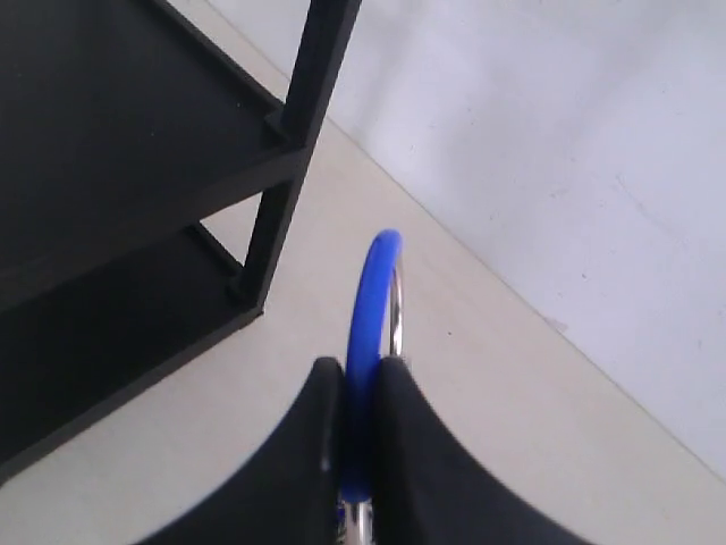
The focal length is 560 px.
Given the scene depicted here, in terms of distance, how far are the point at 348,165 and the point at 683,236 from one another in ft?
1.126

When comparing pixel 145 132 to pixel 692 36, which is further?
pixel 692 36

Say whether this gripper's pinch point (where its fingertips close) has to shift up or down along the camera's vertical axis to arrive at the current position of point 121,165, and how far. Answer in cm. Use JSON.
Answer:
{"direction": "up", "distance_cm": 7.3}

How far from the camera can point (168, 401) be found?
0.391 m

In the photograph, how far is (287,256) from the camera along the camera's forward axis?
0.517 metres

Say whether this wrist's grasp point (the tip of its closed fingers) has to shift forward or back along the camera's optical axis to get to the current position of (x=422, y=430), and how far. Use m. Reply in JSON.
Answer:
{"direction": "back", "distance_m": 0.034}

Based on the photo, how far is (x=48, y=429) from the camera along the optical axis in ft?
1.119

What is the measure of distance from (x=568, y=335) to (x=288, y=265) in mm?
281

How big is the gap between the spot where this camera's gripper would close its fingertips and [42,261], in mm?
172

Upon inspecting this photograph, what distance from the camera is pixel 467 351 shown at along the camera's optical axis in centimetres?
50.5

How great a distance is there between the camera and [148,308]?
41.9 cm

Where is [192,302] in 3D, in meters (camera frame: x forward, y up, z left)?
(0.433, -0.042, 0.131)

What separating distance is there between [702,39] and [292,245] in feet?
1.178

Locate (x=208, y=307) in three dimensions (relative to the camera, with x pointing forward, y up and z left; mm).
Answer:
(434, -45, 118)

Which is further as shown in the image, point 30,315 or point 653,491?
point 653,491

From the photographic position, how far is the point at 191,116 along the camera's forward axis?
0.320 metres

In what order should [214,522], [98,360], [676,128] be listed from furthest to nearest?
1. [676,128]
2. [98,360]
3. [214,522]

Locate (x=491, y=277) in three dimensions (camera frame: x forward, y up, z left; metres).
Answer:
(0.584, -0.030, -0.136)

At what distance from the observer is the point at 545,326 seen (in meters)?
0.558

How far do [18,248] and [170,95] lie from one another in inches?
5.27

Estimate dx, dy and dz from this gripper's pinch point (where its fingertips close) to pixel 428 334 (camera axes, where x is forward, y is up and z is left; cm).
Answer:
(38.5, -4.5, -6.1)

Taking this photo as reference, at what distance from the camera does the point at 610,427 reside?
19.54 inches

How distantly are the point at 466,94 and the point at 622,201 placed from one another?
0.171 metres

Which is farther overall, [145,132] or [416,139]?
[416,139]

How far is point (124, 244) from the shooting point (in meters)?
0.258

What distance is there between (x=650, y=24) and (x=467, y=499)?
1.412 feet

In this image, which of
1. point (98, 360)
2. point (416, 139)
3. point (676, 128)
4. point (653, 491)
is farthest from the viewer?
point (416, 139)
